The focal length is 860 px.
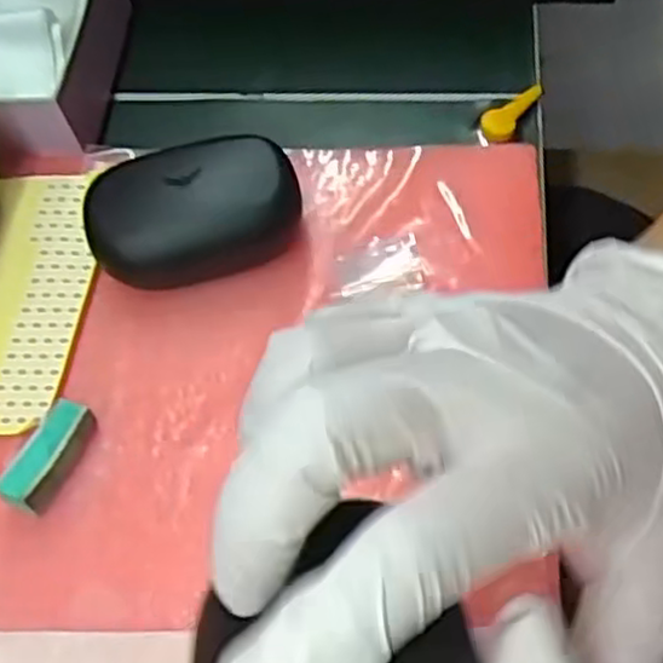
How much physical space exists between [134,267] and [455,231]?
0.13 meters

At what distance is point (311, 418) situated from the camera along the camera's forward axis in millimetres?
158

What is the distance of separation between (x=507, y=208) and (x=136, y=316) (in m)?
0.16

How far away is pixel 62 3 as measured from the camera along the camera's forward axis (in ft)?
1.47

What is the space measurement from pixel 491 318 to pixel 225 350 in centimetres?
18.1

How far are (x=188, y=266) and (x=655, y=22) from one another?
2.166 ft

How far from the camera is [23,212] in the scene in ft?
1.28

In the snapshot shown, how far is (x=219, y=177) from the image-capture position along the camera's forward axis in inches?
13.81

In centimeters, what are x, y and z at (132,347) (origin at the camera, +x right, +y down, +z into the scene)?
(-7.9, 0.7, 35.4)

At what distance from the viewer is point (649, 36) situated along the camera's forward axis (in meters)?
0.84

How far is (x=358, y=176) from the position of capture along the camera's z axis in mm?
386

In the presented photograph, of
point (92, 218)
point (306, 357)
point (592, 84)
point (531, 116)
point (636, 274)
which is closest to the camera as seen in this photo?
point (306, 357)

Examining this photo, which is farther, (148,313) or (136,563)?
(148,313)

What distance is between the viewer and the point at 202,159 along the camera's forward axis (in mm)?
354

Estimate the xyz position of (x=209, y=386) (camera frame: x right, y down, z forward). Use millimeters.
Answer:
(-47, 21, 341)

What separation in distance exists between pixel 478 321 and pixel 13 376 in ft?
0.74

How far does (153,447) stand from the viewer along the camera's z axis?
1.091 feet

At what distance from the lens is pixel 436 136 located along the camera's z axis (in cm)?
42.9

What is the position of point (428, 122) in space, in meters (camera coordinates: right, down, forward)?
(0.048, -0.103, 0.424)

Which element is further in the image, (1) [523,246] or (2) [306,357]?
(1) [523,246]

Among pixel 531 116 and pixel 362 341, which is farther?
pixel 531 116

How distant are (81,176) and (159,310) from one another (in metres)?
0.08

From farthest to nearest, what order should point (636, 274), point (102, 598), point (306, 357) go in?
point (102, 598), point (636, 274), point (306, 357)
